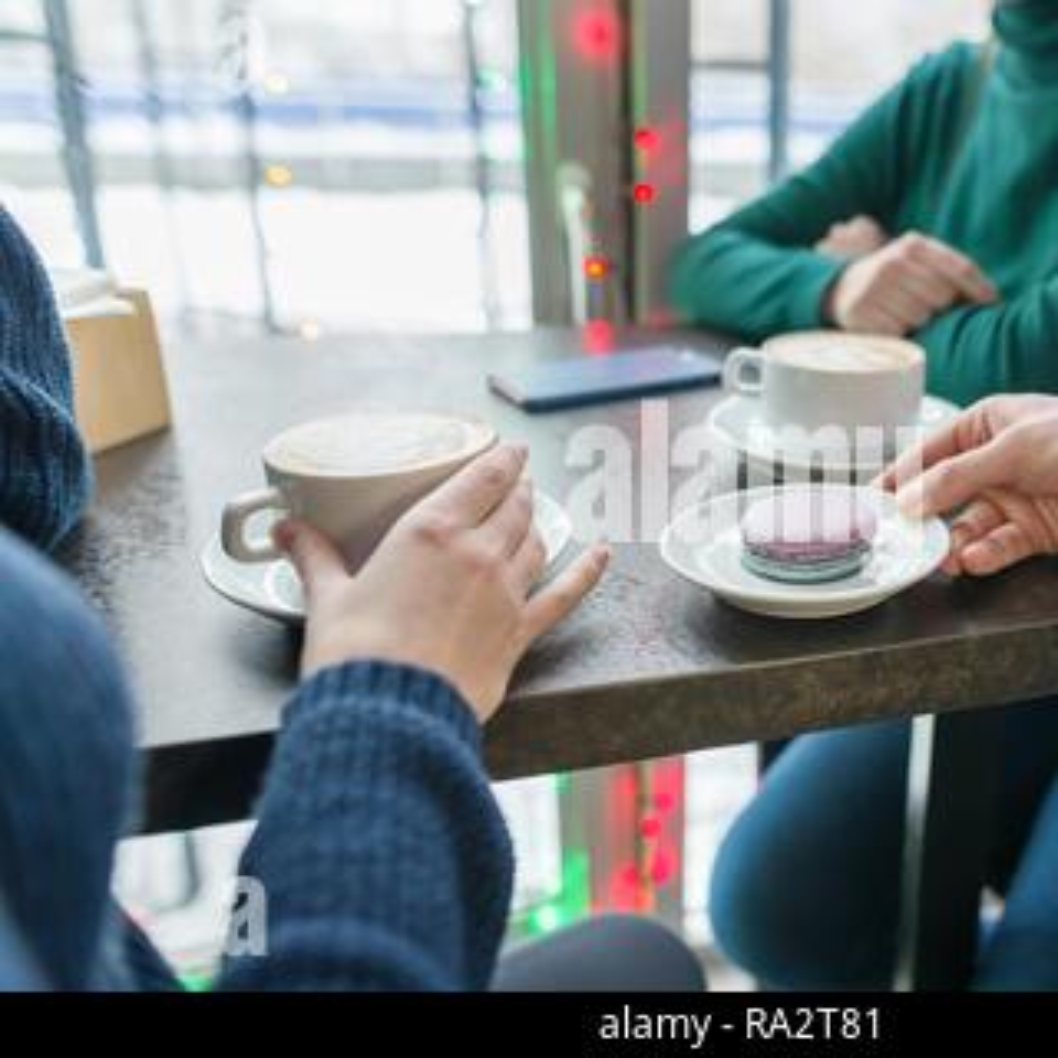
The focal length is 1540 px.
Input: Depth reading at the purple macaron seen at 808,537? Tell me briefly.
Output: Around 26.7 inches.
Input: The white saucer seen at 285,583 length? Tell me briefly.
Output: About 6.0 inches.
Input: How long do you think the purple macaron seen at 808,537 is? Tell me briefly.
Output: Roughly 2.3 inches at its longest.
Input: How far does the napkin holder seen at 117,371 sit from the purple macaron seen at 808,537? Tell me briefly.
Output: About 16.3 inches.
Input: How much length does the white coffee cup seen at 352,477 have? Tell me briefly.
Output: close to 4.7 inches
